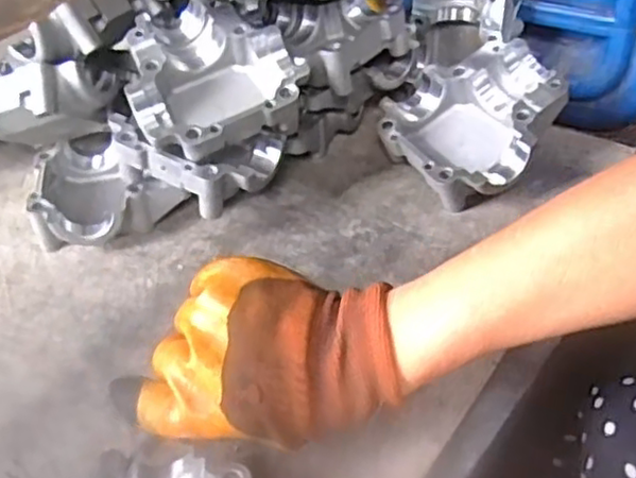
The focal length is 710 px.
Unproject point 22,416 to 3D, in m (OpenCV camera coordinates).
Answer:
(-0.193, 0.116, 0.461)

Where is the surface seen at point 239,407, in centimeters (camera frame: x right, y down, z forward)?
(-3.9, 8.4, 35.8)

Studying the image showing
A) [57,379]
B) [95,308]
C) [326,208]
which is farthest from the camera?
[326,208]

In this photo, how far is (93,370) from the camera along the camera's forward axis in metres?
0.487

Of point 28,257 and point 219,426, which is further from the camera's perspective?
point 28,257

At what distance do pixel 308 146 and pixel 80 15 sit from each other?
22.5 centimetres

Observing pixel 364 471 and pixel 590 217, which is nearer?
pixel 590 217

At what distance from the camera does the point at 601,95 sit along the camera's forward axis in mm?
659

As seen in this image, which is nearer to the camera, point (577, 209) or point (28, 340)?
point (577, 209)

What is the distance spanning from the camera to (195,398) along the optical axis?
0.362 m

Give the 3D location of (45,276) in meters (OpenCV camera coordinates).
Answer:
(-0.221, 0.031, 0.565)

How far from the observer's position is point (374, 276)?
548mm

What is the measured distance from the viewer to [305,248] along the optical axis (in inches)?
22.76

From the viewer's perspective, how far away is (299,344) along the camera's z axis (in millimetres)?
367

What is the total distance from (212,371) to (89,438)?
133mm

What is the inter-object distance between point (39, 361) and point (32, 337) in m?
0.027

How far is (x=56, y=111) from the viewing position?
57.5 centimetres

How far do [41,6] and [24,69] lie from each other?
1.749 feet

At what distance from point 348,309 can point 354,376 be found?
34 millimetres

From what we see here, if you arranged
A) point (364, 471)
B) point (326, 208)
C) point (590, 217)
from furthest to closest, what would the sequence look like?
point (326, 208)
point (364, 471)
point (590, 217)

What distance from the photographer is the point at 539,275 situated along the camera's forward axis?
339 mm

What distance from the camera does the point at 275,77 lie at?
579 millimetres

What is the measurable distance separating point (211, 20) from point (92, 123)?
151 mm
